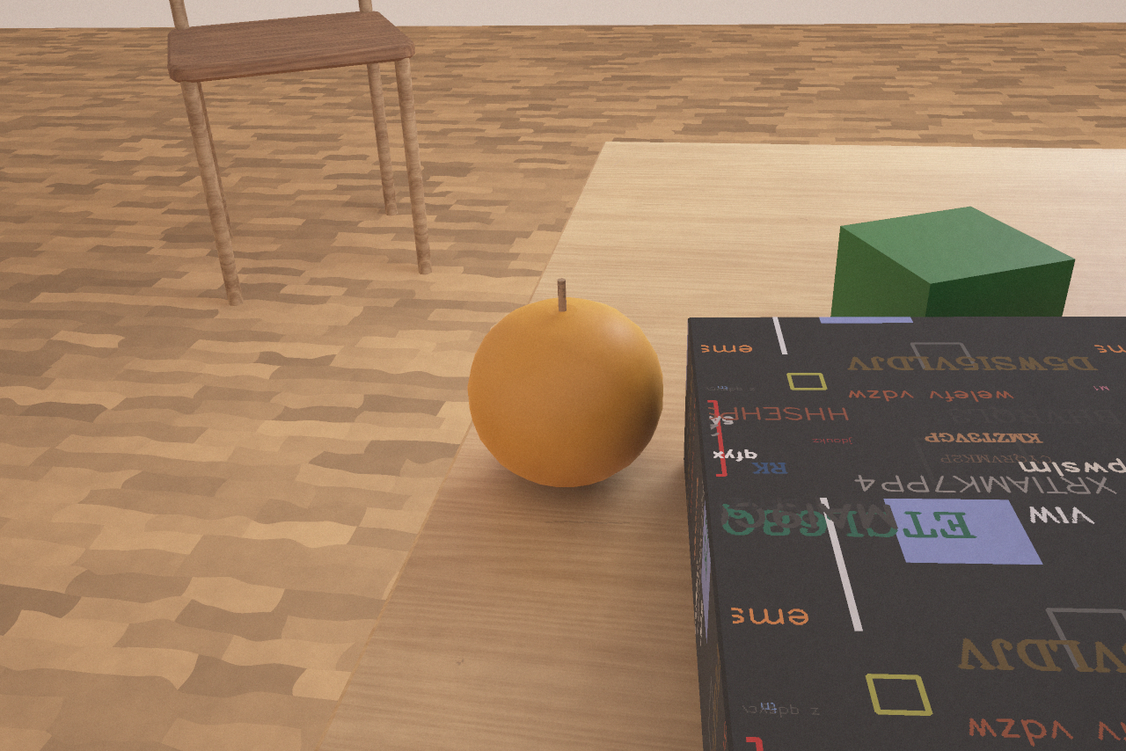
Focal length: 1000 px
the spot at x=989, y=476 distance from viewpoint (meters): 0.2
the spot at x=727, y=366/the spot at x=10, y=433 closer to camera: spot at x=727, y=366
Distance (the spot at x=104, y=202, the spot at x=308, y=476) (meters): 1.5
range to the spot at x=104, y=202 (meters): 2.5
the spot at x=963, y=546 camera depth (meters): 0.2
